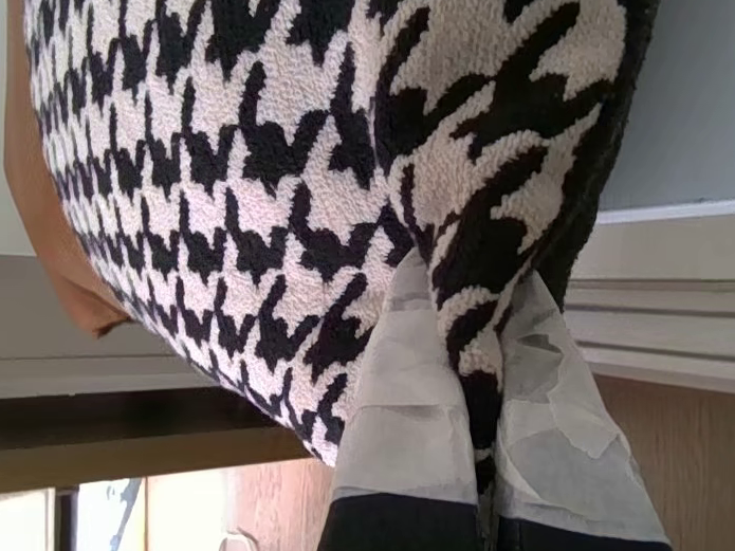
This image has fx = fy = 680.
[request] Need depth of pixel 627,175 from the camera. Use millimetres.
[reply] ~685 mm
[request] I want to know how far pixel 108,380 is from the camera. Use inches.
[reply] ~24.8 in
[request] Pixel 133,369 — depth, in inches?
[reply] ~25.2 in
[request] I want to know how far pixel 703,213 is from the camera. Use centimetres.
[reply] ~61.9 cm
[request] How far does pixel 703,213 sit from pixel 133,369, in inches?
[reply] ~21.8 in
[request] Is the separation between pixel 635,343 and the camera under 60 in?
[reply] Yes
